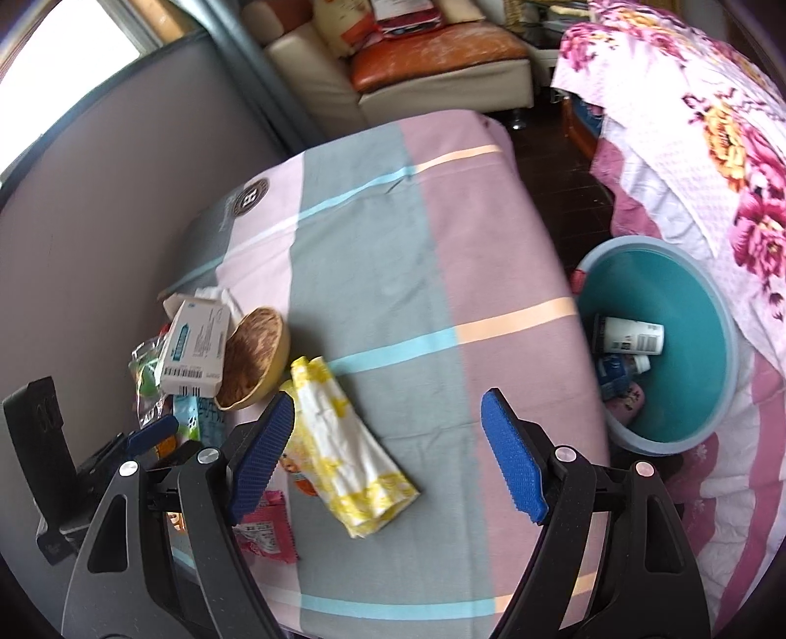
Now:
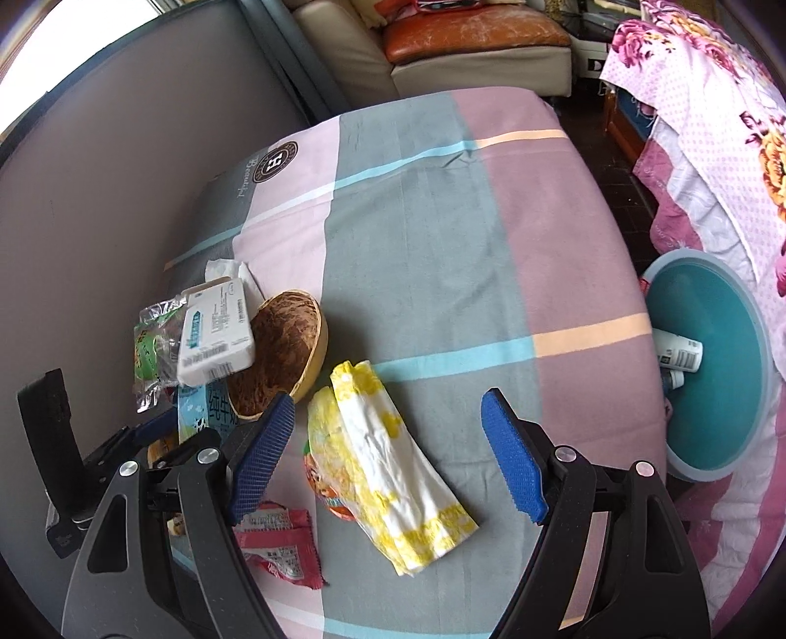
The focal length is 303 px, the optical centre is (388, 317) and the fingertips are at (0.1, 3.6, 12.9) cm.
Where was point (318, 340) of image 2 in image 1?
[280, 343]
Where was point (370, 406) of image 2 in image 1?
[321, 391]
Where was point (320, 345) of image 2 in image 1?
[282, 347]
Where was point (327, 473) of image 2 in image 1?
[290, 450]
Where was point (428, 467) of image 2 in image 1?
[372, 442]
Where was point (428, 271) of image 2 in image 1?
[371, 282]
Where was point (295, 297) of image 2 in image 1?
[265, 312]
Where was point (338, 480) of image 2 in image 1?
[299, 455]
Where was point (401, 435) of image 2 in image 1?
[348, 415]
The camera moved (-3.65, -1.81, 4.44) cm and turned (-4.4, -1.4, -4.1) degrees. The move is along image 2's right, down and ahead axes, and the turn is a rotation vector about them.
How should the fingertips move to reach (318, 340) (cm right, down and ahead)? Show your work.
In image 1: (280, 343)
Lens distortion: too large to triangulate
Depth ≈ 18.7 cm
Right of the camera ≈ -4.5 cm
Down from the camera ≈ 1.5 cm
From the fingertips = (right, down, depth) - fingertips = (-4.5, 1.5, 18.7) - (0.1, 3.6, 12.9) = (-4.6, -2.1, 5.8) cm
Between the fingers? no
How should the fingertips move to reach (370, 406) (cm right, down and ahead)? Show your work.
In image 1: (321, 391)
Lens distortion: too large to triangulate
Depth ≈ 16.9 cm
Right of the camera ≈ -1.1 cm
Down from the camera ≈ 5.2 cm
From the fingertips = (right, down, depth) - fingertips = (-1.1, 5.2, 16.9) - (0.1, 3.6, 12.9) = (-1.2, 1.6, 4.0) cm
Between the fingers? no
